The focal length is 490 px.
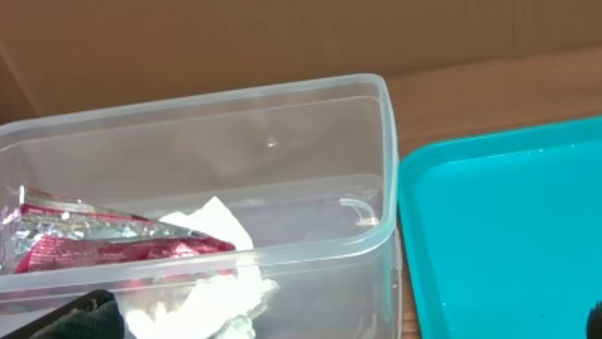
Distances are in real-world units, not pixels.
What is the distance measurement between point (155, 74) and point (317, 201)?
13.74 inches

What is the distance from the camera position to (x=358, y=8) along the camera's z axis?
56.6cm

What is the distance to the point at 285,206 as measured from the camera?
0.415 meters

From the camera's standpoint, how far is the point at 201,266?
22.0 cm

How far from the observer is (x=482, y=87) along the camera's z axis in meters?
0.527

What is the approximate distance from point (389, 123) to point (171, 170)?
8.47 inches

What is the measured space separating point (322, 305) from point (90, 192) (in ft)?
0.940

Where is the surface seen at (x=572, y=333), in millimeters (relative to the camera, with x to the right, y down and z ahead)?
(149, 91, 256)

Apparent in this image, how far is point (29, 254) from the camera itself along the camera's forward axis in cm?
25.4

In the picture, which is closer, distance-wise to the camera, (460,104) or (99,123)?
(99,123)

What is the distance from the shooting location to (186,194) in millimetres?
441

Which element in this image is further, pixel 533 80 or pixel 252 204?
pixel 533 80

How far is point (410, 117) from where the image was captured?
0.506 metres

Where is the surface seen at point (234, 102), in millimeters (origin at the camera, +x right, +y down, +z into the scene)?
(-49, -51, 375)

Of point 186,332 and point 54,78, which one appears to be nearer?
point 186,332

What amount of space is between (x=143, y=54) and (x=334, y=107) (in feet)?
1.206

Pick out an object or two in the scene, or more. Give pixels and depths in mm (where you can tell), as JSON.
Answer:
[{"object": "red wrapper", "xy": [117, 239], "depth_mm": 283}, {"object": "clear tub", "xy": [269, 93]}]

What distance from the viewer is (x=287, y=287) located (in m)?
0.227
